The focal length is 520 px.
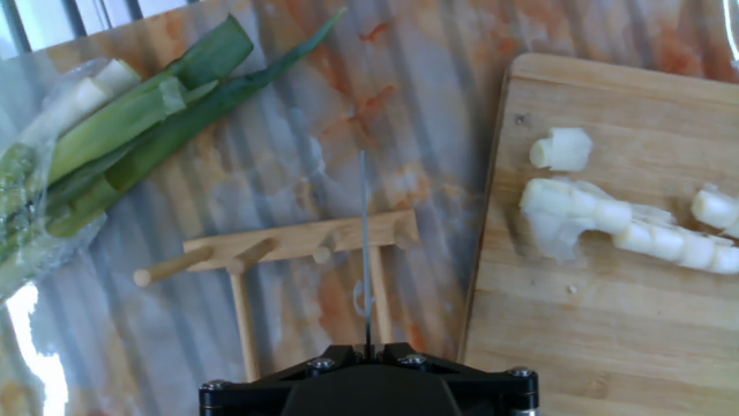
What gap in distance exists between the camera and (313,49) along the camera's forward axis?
35.3cm

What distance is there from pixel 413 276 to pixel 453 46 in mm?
160

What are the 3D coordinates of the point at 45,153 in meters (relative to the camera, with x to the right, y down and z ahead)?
(-0.191, -0.036, 0.304)

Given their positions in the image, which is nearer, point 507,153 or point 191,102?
point 191,102

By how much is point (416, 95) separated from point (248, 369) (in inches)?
8.71

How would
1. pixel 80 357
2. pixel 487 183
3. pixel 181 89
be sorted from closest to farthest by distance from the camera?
pixel 181 89
pixel 487 183
pixel 80 357

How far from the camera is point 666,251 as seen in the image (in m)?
0.327

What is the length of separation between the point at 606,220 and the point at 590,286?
5.0cm

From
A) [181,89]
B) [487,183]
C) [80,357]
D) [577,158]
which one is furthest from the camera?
[80,357]

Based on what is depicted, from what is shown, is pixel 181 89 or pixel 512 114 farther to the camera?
pixel 512 114

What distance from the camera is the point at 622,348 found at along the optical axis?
13.86 inches

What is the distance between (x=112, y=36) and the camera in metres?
0.353

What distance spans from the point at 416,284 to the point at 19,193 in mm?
251

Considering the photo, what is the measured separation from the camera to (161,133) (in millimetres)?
338

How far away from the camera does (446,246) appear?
0.365 m

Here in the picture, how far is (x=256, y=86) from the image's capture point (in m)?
0.340

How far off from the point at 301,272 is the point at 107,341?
14.8 cm

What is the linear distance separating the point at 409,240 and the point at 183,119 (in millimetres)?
168

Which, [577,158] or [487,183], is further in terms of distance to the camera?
[487,183]

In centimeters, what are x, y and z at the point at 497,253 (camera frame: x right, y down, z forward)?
(8.2, 2.5, 34.7)

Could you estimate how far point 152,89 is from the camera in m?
0.296

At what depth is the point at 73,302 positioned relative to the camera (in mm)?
370

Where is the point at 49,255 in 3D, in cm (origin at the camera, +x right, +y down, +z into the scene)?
(-20.3, 2.5, 32.7)
